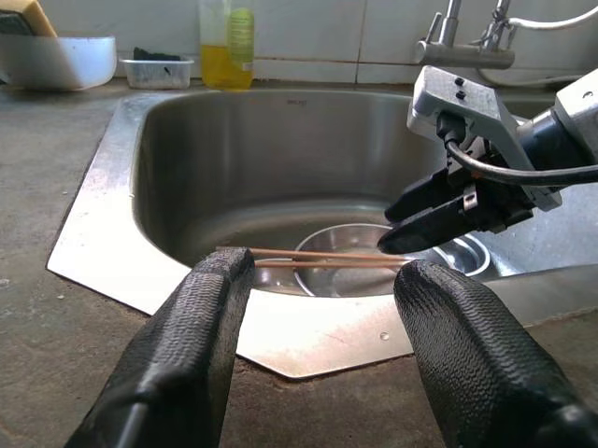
(1) The chopsticks at x=319, y=259 or the spot at x=407, y=428: which one is nearer the camera?
Solution: The spot at x=407, y=428 is nearer the lens.
(2) At what distance from the camera does the spot at x=448, y=258 appear? I need it in mm.
Solution: The camera is 518 mm from the spot at x=448, y=258.
(3) Relative to the camera, is the spot at x=242, y=272 farther off than the spot at x=92, y=147?
Solution: no
(4) Estimate depth: the spot at x=319, y=388. I need it in mm.
Solution: Maybe 101 mm.
(5) How far away from the viewer does the spot at x=370, y=101 sit? I need it in mm.
Solution: Maybe 575 mm.
